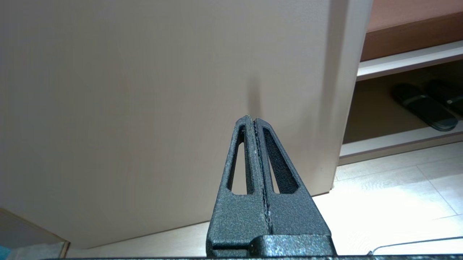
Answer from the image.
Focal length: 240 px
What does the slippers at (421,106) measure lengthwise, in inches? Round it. Estimated 10 in.
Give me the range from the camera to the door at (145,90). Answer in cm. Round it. Close to 44 cm.
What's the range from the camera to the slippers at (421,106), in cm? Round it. The camera is 89 cm from the slippers at (421,106).
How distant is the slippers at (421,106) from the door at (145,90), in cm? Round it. ~100 cm
